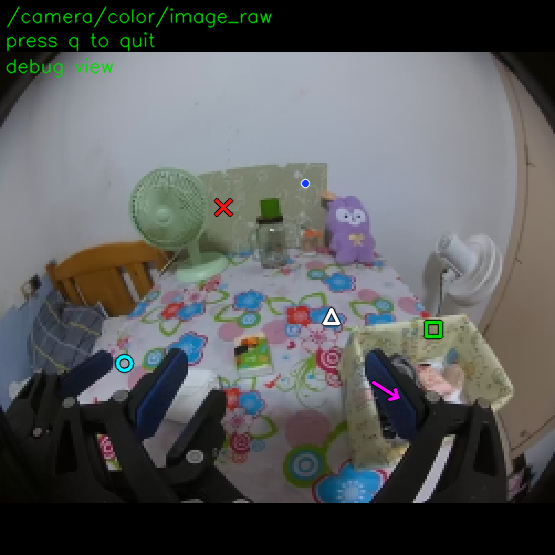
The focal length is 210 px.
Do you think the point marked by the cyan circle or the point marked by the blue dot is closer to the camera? point marked by the cyan circle
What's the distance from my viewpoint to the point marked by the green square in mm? 230
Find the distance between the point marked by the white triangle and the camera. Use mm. 407
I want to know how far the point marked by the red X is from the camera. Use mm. 645
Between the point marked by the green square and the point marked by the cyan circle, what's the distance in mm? 529
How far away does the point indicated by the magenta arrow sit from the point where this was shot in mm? 71
